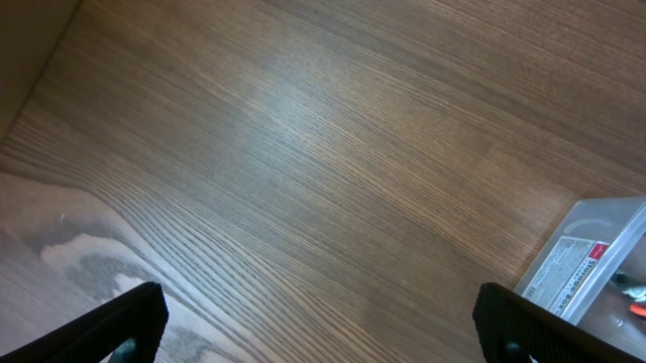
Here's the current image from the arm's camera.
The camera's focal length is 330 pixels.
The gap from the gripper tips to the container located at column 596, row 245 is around 0.238 metres.
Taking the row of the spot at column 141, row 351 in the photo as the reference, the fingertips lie above it.
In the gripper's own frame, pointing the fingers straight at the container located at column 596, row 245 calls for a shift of 0.195 metres right and 0.070 metres down.
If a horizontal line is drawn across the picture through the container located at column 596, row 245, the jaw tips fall below it.
